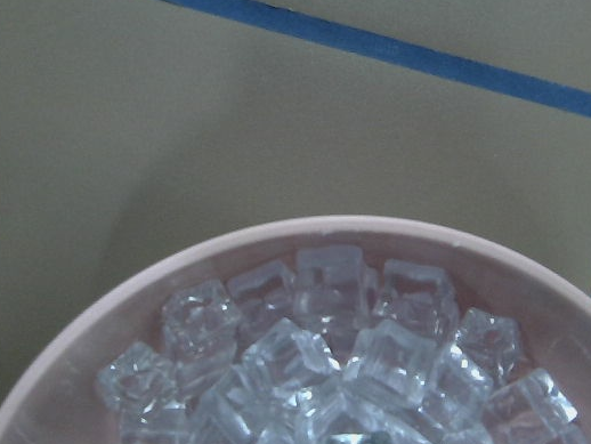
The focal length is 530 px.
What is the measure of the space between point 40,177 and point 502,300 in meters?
0.186

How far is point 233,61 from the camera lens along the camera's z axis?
21.9 centimetres

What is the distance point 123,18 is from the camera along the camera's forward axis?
21.7 centimetres

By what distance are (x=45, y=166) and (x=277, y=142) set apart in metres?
0.097

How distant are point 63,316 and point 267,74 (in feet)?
0.439

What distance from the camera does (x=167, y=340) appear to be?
7.11 inches

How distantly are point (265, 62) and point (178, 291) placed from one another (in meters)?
0.104

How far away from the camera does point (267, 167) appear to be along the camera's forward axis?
223 mm

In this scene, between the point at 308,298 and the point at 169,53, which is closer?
the point at 308,298

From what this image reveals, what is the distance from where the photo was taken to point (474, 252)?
13.2cm

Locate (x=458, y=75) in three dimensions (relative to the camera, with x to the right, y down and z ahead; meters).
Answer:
(0.069, -0.062, 0.220)

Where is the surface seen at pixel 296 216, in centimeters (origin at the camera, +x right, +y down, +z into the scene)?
(0.0, -0.2, 22.5)

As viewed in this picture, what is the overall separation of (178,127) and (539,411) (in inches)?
6.83

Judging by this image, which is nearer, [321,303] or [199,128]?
[321,303]

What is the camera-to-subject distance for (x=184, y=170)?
222 mm

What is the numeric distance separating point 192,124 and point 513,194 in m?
0.140

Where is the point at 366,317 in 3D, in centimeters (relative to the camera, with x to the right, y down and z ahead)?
(2.4, 3.2, 17.8)

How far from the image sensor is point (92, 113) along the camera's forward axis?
0.722 feet

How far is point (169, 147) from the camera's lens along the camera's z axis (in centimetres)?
22.2

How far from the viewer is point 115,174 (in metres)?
0.222

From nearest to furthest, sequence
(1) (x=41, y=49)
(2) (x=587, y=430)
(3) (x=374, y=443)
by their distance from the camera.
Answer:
(3) (x=374, y=443)
(2) (x=587, y=430)
(1) (x=41, y=49)

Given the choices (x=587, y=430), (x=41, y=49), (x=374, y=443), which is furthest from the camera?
(x=41, y=49)

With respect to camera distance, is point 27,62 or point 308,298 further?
point 27,62
